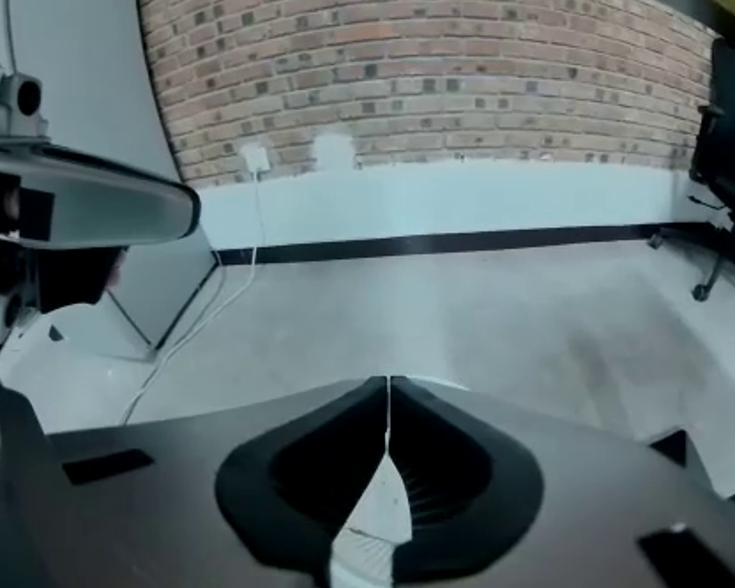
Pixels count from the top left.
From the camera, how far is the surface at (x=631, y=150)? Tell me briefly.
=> Close to 685 millimeters.
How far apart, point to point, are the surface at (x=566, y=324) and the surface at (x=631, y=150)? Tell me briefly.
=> They're about 805 millimeters apart.
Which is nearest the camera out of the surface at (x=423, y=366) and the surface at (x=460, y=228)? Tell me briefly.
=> The surface at (x=423, y=366) is nearer.
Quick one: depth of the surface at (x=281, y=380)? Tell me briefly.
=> Maybe 712 millimeters.
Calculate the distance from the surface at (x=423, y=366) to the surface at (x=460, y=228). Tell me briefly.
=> Somewhere around 562 millimeters.
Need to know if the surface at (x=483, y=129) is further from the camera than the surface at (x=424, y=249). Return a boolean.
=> False
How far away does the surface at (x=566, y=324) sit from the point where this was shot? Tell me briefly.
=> 699 millimeters.
